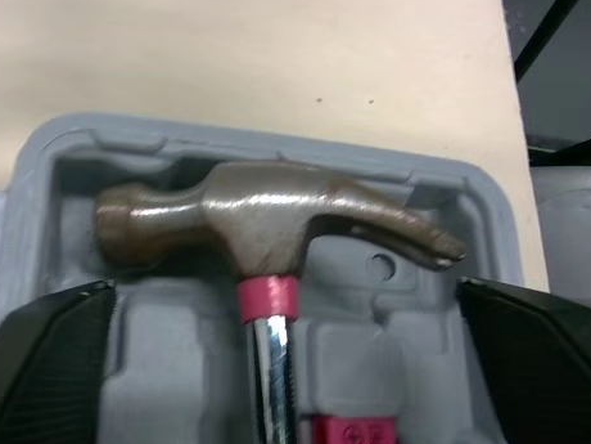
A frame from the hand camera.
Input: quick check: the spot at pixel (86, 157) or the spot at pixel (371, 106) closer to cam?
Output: the spot at pixel (86, 157)
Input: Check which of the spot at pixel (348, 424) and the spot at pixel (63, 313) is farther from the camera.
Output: the spot at pixel (348, 424)
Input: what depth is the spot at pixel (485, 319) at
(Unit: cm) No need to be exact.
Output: about 10 cm
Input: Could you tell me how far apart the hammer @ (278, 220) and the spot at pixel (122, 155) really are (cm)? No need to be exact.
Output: about 4 cm
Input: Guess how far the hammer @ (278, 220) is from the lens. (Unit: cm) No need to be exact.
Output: about 11 cm
